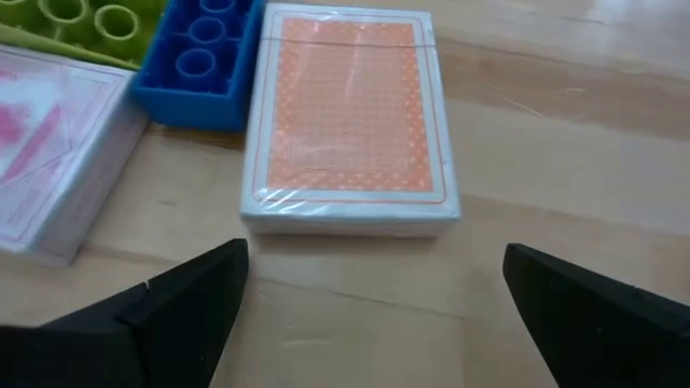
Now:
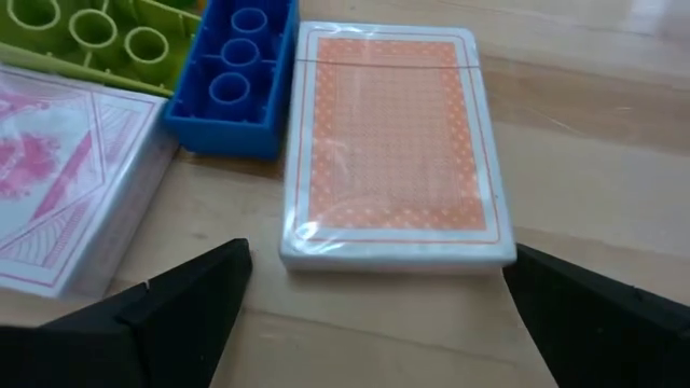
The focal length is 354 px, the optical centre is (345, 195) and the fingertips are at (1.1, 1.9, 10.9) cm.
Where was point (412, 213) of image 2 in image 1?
[365, 176]
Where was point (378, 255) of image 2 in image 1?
[331, 214]
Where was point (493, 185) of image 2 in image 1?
[442, 152]
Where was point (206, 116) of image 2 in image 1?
[172, 88]
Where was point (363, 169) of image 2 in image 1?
[320, 137]
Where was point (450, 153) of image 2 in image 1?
[403, 123]
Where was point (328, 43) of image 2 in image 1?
[292, 23]
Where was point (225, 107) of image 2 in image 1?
[191, 79]
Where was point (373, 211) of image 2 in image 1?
[328, 175]
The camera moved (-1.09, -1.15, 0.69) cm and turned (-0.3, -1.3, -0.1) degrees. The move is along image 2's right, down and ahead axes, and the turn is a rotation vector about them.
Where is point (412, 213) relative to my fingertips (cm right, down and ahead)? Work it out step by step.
Same point in image 1: (365, 176)
Lens distortion: small
With the camera's turn undone = (365, 176) rotated by (0.3, 1.3, 0.1) degrees = (373, 174)
Disparity in x = 373 - 412 = -39 px
Pixels from centre = 373 - 345 = 28 px
Depth = (focal length · move right - pixels from centre · move ahead) / disparity = (354 · (-1.09) - 28 · 0.69) / (-39) = (-385.86 - 19.32) / (-39) = -405.18 / (-39) = 10.4 cm
Right of the camera = (x - centre x) · depth / focal length = (412 - 345) · 10.4 / 354 = 2.0 cm
Down from the camera = (y - centre y) · depth / focal length = (213 - 195) · 10.4 / 354 = 0.5 cm
Offset = (right, down, depth) - fingertips = (2.0, 0.5, 10.4) - (1.1, 1.9, 10.9) = (0.9, -1.4, -0.5) cm
Between the fingers? maybe
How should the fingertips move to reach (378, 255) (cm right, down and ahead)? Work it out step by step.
Same point in image 1: (331, 214)
Lens distortion: small
With the camera's turn undone = (331, 214) rotated by (0.3, 1.3, 0.1) degrees = (339, 212)
Disparity in y = 212 - 255 = -43 px
Pixels from centre = 212 - 195 = 17 px
Depth = (focal length · move down - pixels from centre · move ahead) / disparity = (354 · (-1.15) - 17 · 0.69) / (-43) = (-407.1 - 11.73) / (-43) = -418.83 / (-43) = 9.7 cm
Right of the camera = (x - centre x) · depth / focal length = (378 - 345) · 9.7 / 354 = 0.9 cm
Down from the camera = (y - centre y) · depth / focal length = (255 - 195) · 9.7 / 354 = 1.6 cm
Offset = (right, down, depth) - fingertips = (0.9, 1.6, 9.7) - (1.1, 1.9, 10.9) = (-0.2, -0.3, -1.2) cm
Between the fingers? yes
